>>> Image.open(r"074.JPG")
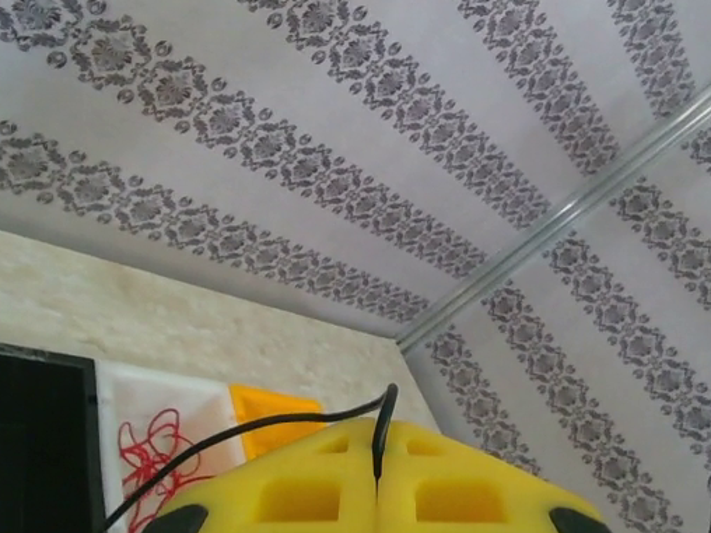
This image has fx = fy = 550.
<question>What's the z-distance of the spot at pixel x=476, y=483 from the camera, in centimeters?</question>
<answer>Approximately 7.2 cm.</answer>
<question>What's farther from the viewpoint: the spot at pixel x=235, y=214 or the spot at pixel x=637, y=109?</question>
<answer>The spot at pixel x=637, y=109.</answer>
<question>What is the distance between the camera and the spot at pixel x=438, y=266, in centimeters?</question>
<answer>Approximately 91.0 cm.</answer>
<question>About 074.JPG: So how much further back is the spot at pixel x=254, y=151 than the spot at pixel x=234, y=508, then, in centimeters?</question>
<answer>Approximately 51.7 cm.</answer>
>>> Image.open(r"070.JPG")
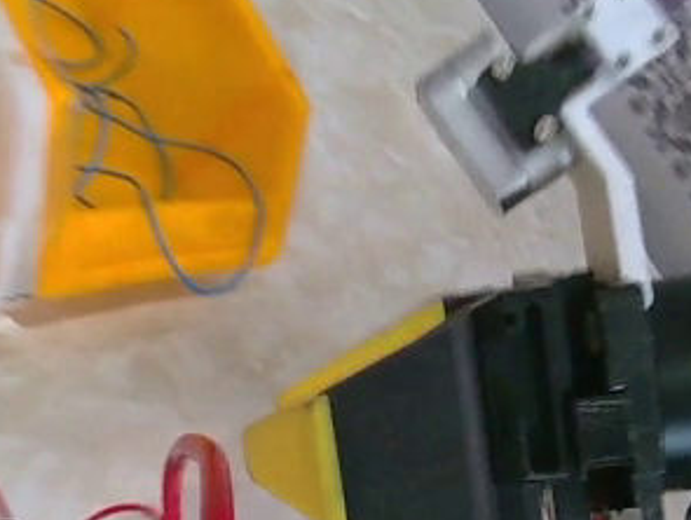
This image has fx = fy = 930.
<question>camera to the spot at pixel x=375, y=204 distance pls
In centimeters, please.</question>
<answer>Approximately 51.7 cm.</answer>
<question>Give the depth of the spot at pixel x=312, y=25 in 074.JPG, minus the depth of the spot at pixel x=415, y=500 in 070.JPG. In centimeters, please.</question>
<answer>28.6 cm.</answer>
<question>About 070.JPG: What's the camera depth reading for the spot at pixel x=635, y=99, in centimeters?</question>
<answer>Approximately 74.5 cm.</answer>
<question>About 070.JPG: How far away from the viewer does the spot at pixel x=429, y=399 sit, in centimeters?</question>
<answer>Approximately 21.0 cm.</answer>
